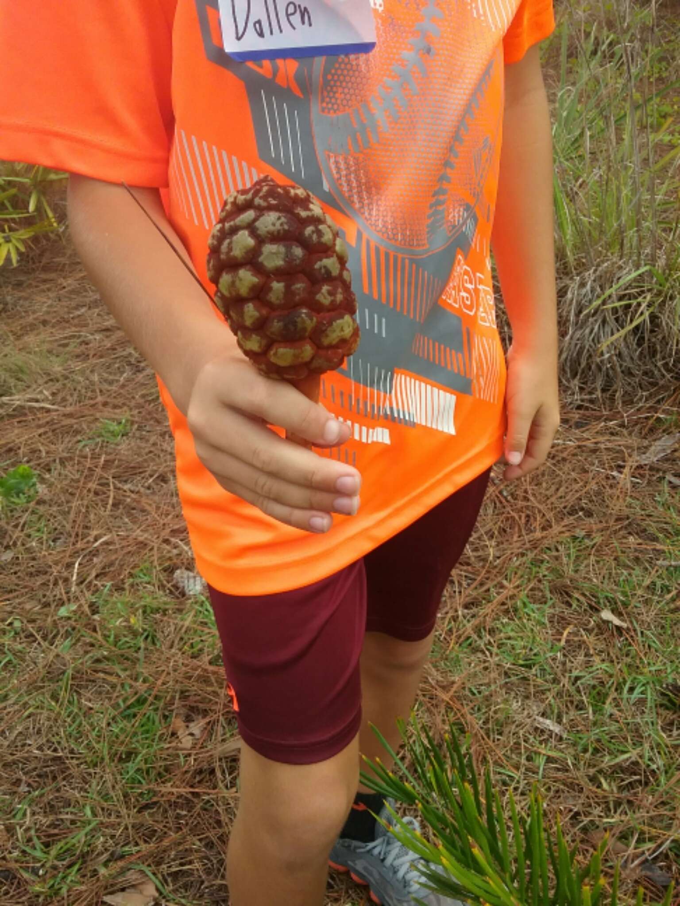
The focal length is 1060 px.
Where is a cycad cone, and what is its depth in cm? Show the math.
Location: (284, 282)
Opposite edges: (253, 184), (313, 383)
Apparent size = sqrt((313 - 253)^2 + (383 - 184)^2) = 208 px
Physical size: about 11.4 cm
Distance from the camera = focal length * physical size / apparent size = 1060 * 11.4 / 208 = 58.1 cm
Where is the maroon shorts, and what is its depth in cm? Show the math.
Location: (332, 629)
Opposite edges: (239, 727), (487, 482)
Apparent size = sqrt((487 - 239)^2 + (727 - 482)^2) = 349 px
Physical size: about 28.3 cm
Distance from the camera = focal length * physical size / apparent size = 1060 * 28.3 / 349 = 86.0 cm
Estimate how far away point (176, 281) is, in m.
0.761
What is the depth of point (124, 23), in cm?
76.2
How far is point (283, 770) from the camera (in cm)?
85.3
